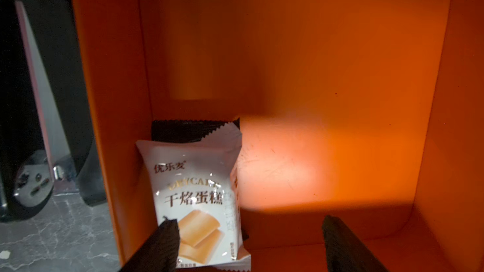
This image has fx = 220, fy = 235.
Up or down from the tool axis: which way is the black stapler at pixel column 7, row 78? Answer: Up
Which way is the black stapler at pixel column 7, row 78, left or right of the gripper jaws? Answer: Left
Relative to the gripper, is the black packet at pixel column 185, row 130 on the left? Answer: Yes
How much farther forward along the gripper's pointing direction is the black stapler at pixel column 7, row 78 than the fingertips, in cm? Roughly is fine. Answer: Roughly 4cm
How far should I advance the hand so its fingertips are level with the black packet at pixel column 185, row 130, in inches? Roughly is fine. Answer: Roughly 2in
